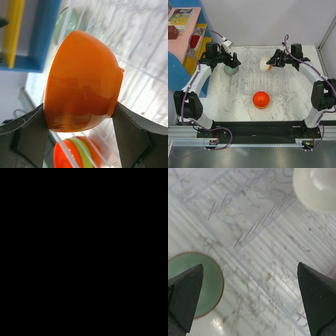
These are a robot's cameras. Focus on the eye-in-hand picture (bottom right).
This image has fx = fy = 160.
**the depth at the held bowl at 332,181?
A: 267 millimetres B: 573 millimetres C: 1231 millimetres D: 2645 millimetres**
A

**Report the point-to-point distance between the green bowl at 209,283 and the spot at 201,320.
A: 77 millimetres B: 50 millimetres**
A

**The spot at 330,190 — depth?
A: 132 millimetres B: 271 millimetres**
B

**How far back from the lens is the spot at 229,179?
A: 298 millimetres B: 213 millimetres C: 418 millimetres**
C

**What's the z-distance of the spot at 201,320 from the camera?
A: 183 millimetres B: 341 millimetres**
B

**Report the point-to-point distance between the held bowl at 332,181 and the spot at 229,179.
A: 484 millimetres B: 256 millimetres C: 135 millimetres**
B

**What's the camera's distance to the spot at 208,223?
A: 269 millimetres B: 385 millimetres**
B

